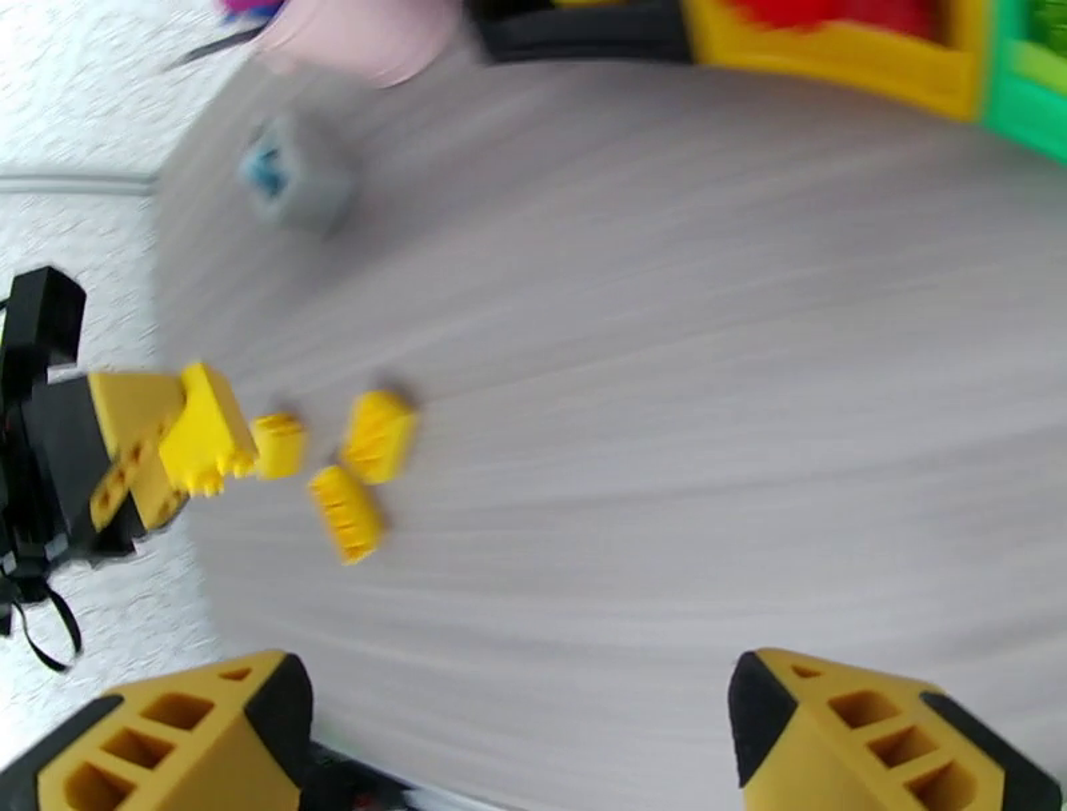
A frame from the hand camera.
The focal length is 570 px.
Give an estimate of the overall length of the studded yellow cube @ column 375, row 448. ~0.058 m
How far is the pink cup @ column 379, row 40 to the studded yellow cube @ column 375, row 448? ~0.250 m
